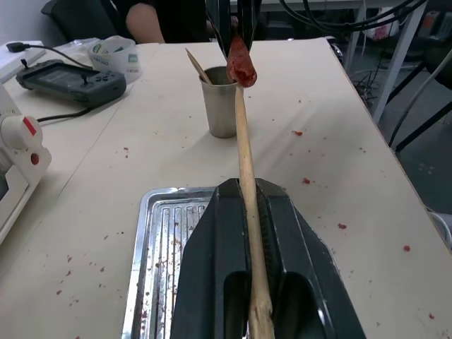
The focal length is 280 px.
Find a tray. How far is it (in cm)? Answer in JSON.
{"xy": [171, 212], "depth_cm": 28.8}
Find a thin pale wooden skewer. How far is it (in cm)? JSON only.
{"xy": [259, 316], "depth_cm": 6.2}
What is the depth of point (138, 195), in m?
0.316
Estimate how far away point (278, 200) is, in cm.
7.5
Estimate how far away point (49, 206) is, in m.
0.310
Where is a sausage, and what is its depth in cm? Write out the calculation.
Position in the image: (236, 72)
Endpoints: (227, 66), (250, 58)
Apparent size = sqrt((250 - 227)^2 + (66 - 58)^2) = 24 px
True size ≈ 1.5 cm
Distance = focal length * true size / apparent size = 280 * 1.5 / 24 = 17.5 cm
